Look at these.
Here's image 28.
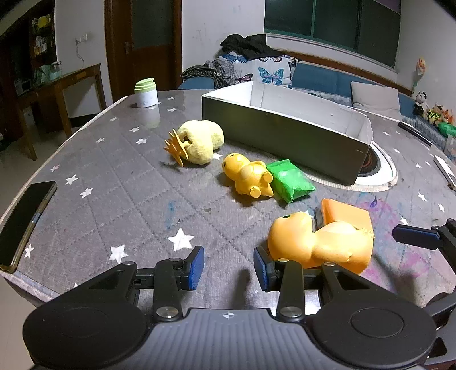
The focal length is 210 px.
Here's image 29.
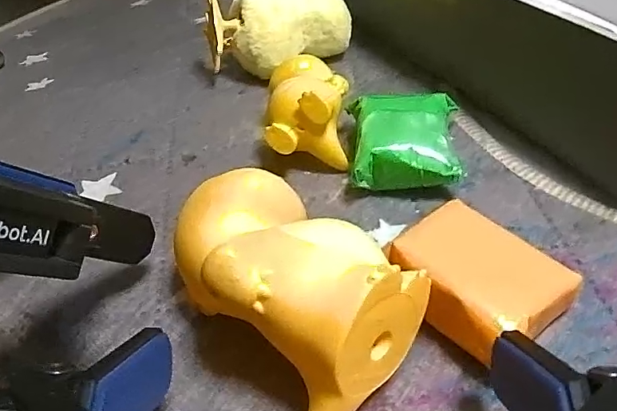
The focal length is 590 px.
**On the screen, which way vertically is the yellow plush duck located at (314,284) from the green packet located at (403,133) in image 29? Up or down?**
down

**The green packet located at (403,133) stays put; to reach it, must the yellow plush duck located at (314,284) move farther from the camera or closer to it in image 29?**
farther

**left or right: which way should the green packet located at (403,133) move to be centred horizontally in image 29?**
left

